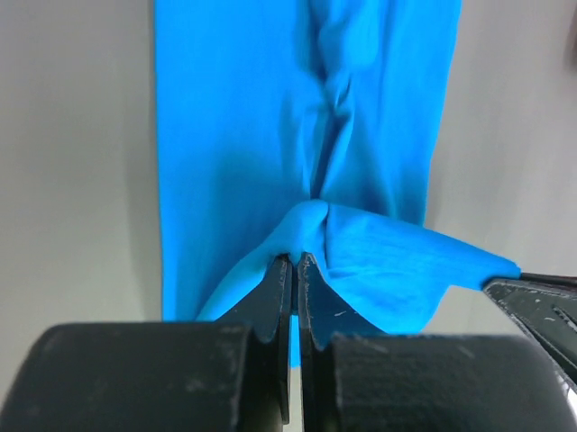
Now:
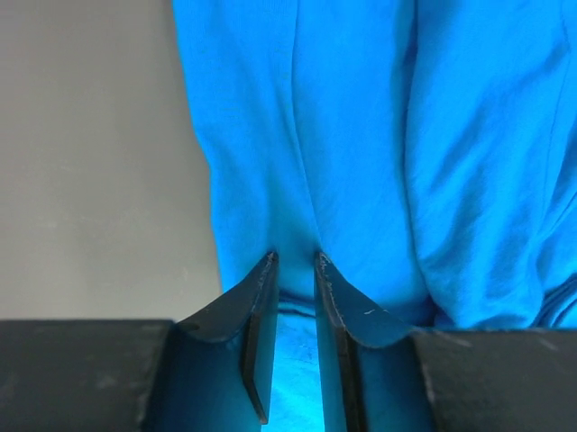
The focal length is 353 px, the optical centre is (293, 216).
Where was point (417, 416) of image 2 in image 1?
on the gripper
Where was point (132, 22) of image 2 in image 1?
out of view
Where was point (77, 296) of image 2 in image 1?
out of view
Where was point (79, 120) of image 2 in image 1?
out of view
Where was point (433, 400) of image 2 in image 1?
on the gripper
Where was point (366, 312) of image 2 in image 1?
on the gripper
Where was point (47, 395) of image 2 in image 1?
on the gripper
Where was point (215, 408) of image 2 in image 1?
on the gripper
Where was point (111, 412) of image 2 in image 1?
on the gripper
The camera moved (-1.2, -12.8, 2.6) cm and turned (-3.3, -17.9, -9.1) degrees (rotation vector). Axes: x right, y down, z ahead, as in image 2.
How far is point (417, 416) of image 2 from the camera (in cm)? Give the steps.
Same point in image 1: it moves with the camera, so can't triangulate
Estimated depth: about 3.2 cm
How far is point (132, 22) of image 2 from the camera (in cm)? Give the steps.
Same point in image 1: out of view, so can't triangulate
Estimated depth: about 11.1 cm
